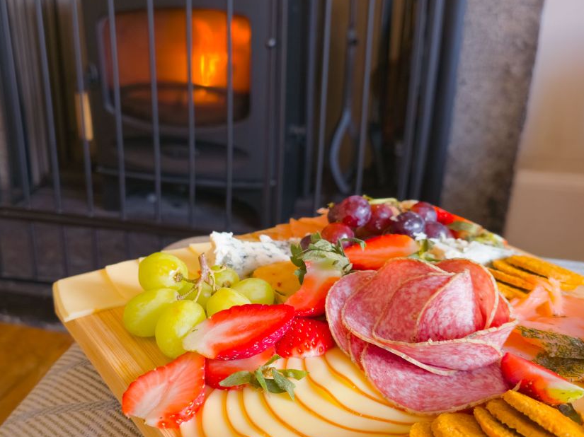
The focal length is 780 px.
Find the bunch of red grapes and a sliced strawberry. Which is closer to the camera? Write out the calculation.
Bunch of red grapes: pixel (380, 220), depth ~ 52.9 cm
Sliced strawberry: pixel (239, 331), depth ~ 39.0 cm
Depths: 39.0 < 52.9
Closer: sliced strawberry
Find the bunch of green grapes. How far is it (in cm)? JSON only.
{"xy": [185, 300], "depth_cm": 42.9}
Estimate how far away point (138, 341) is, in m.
0.44
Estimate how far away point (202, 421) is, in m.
0.37
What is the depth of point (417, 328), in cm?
38.9
